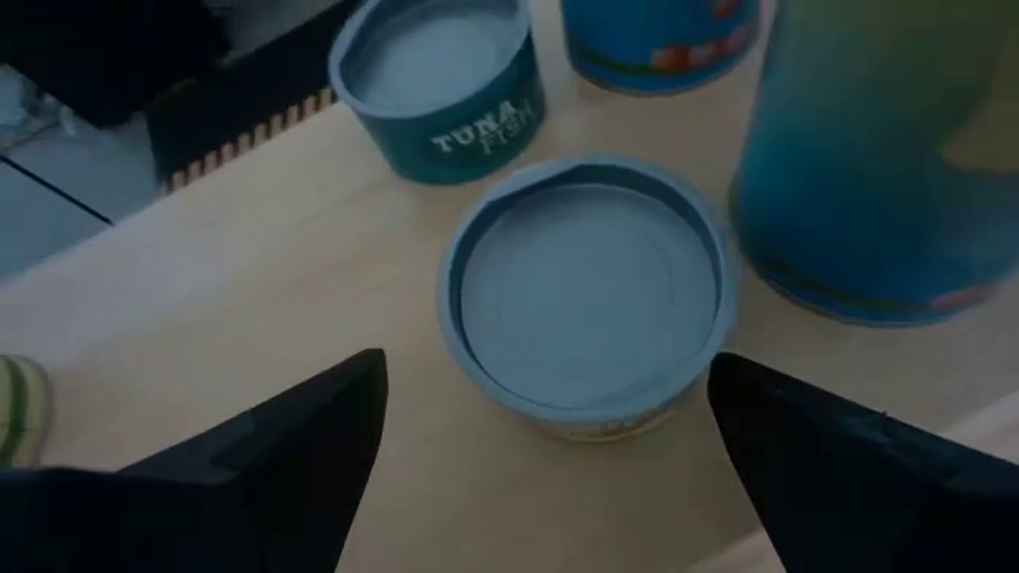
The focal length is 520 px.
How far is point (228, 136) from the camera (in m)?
1.74
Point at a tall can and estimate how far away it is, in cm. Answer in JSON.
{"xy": [884, 144], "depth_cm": 8.0}
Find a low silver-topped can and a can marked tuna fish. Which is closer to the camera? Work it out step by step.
Low silver-topped can: pixel (588, 295), depth ≈ 11.2 cm
Can marked tuna fish: pixel (438, 72), depth ≈ 15.9 cm
Depths: 11.2 < 15.9
Answer: low silver-topped can
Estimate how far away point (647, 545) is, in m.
0.12
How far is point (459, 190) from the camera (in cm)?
17.0
